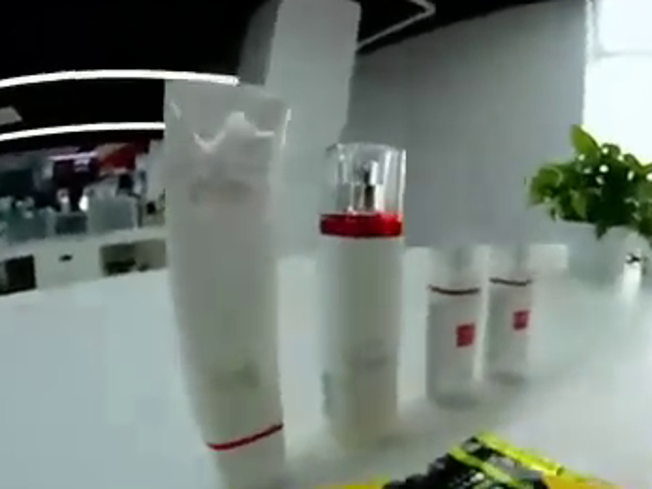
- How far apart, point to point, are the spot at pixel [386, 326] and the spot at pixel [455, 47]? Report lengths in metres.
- 3.365m or so.
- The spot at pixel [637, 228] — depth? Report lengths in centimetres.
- The spot at pixel [637, 228] sits about 74.2cm away.
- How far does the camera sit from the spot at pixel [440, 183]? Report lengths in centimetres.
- Looks like 304.9cm.
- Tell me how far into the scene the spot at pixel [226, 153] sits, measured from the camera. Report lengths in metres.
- The camera is 0.162m from the spot at pixel [226, 153].
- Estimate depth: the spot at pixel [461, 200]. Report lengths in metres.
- I'd estimate 2.886m.
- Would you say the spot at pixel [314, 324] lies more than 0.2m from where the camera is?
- Yes.
